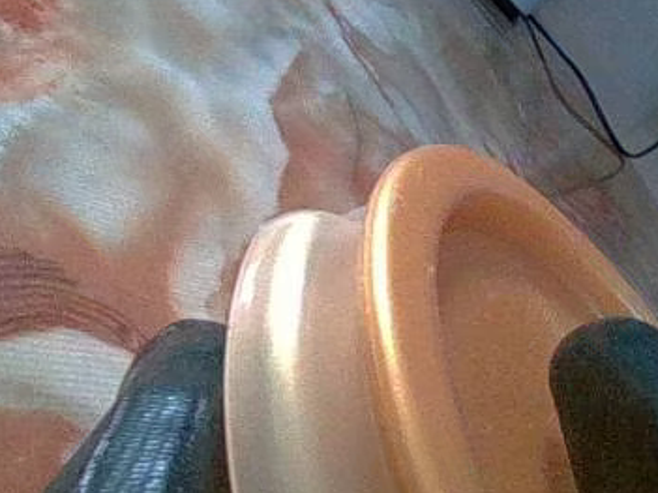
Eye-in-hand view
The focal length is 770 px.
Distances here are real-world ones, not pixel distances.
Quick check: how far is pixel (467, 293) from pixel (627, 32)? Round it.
Close to 83 centimetres.
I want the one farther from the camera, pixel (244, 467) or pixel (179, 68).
Pixel (179, 68) is further away.
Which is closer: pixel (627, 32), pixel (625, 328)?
Pixel (625, 328) sits closer.
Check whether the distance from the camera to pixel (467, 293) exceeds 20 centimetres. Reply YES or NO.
NO
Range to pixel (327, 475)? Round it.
That's 8 centimetres.
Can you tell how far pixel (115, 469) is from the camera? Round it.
About 7 centimetres.
